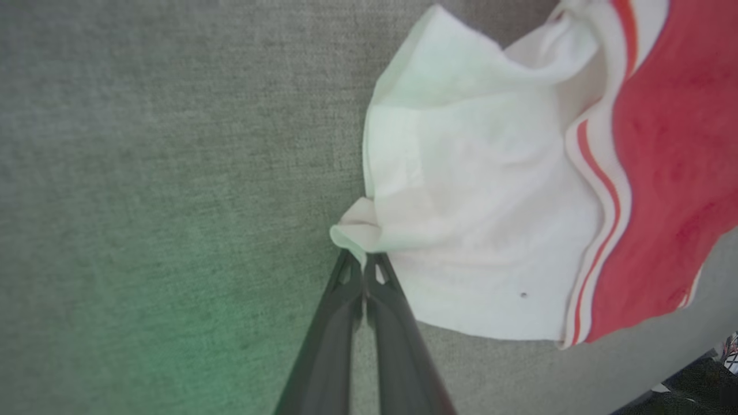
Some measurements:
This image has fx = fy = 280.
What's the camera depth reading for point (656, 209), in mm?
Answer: around 126 mm
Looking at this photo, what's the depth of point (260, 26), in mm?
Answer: around 80 mm
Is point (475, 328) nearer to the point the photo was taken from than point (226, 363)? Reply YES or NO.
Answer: NO
